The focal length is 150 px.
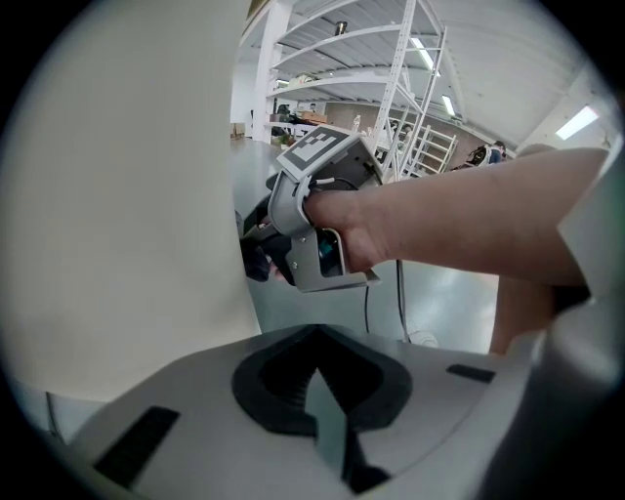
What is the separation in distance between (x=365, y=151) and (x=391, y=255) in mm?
94

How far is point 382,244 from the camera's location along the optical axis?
10.8 cm

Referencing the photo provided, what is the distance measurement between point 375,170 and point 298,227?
104 mm

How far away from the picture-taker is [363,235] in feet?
0.36

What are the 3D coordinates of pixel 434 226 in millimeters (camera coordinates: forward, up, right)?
(85, 18, 83)

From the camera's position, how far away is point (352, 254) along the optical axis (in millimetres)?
117

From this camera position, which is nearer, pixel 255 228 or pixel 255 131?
pixel 255 228

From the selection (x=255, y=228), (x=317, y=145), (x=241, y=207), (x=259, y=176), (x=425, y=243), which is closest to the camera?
(x=425, y=243)

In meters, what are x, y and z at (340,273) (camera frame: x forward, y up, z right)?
(0.117, -0.018, 0.021)

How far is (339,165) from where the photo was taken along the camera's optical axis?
0.12m

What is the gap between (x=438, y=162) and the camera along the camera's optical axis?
3.72m

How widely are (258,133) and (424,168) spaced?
216.97 inches

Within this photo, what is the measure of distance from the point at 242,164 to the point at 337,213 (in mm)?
1180

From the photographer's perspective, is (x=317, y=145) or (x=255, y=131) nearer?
(x=317, y=145)

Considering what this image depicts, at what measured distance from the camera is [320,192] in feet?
0.39

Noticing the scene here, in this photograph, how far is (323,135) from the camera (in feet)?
0.38

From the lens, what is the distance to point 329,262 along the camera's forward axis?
0.392 ft

